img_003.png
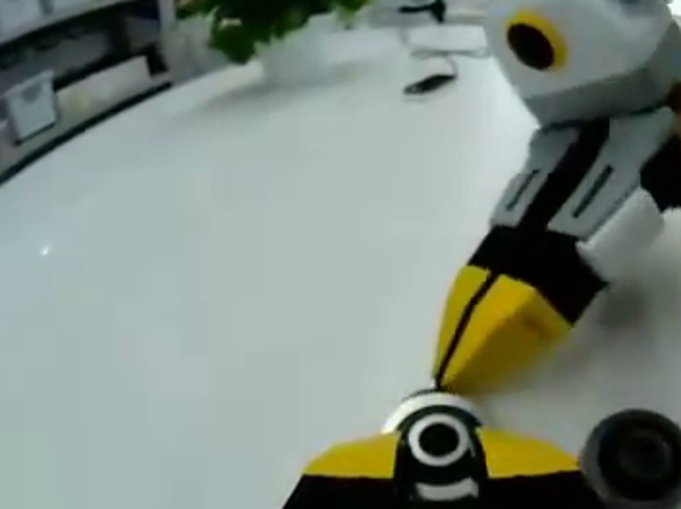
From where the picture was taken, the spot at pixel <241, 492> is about 13 centimeters away.
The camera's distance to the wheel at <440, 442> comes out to 11 centimeters.
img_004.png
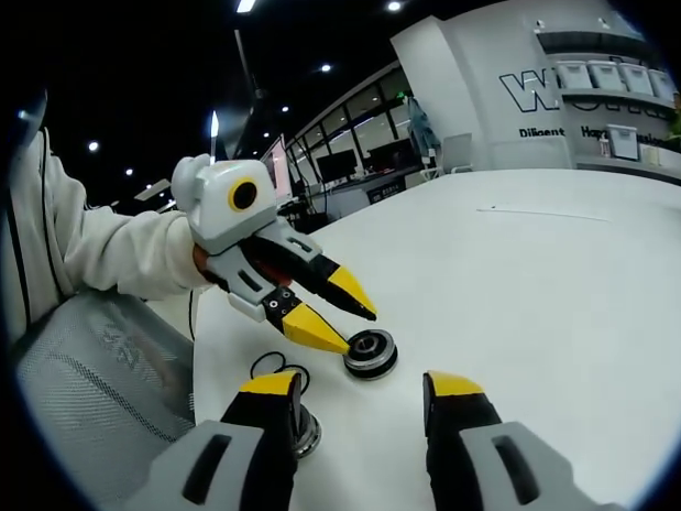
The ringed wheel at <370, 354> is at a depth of 16 centimeters.
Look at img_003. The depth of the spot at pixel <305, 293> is 22 centimeters.
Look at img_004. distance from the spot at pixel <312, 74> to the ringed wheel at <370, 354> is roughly 401 centimeters
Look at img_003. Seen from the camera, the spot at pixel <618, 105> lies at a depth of 12 centimeters.
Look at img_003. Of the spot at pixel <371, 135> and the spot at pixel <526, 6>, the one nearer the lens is the spot at pixel <526, 6>.
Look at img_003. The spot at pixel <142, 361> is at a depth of 20 centimeters.
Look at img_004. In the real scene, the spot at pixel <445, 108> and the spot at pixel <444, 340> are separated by 263 centimeters, point to point.
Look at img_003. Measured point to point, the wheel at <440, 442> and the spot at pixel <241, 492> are 8 centimeters apart.
